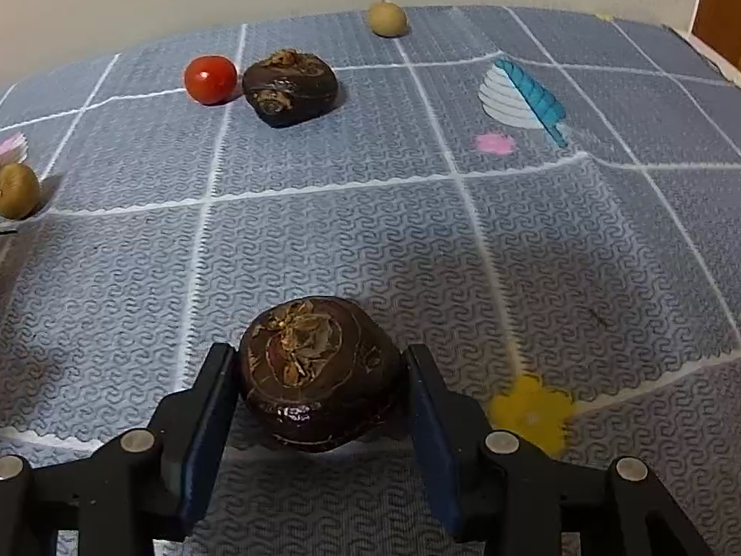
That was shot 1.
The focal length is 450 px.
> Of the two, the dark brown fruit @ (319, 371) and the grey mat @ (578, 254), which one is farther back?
The grey mat.
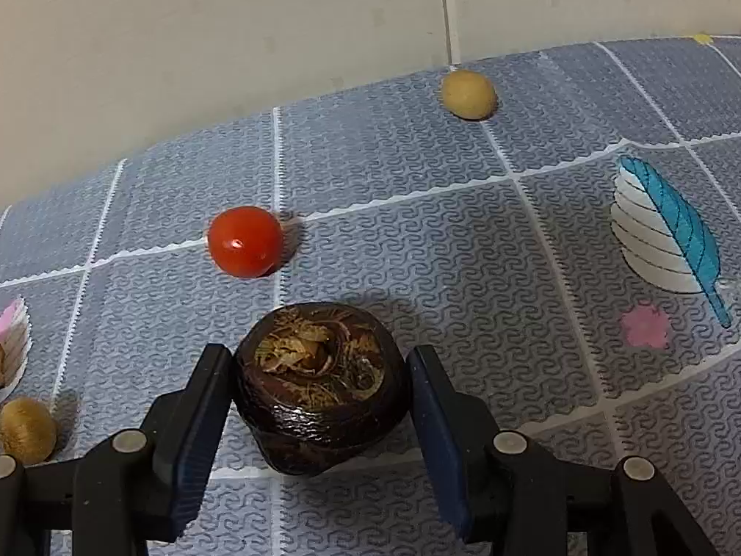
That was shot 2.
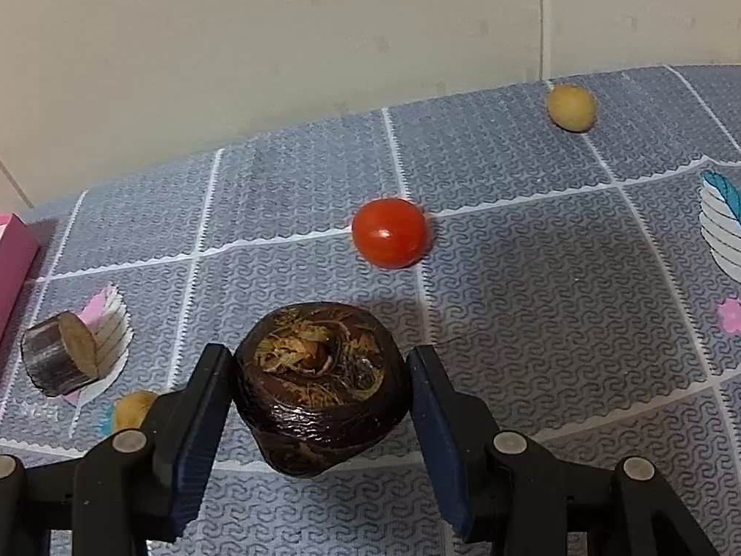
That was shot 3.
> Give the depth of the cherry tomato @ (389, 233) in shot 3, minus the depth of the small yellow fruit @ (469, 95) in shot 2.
-1.1 in.
